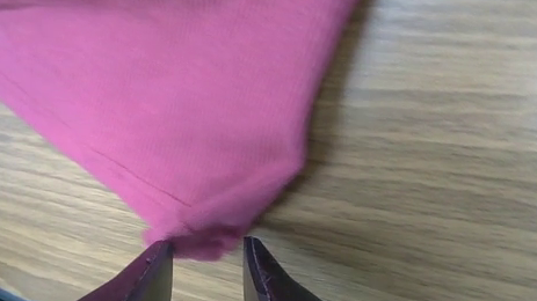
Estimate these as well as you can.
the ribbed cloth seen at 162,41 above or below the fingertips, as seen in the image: above
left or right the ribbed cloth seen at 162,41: left
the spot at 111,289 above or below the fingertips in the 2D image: below
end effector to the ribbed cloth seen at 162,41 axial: 2.0 in
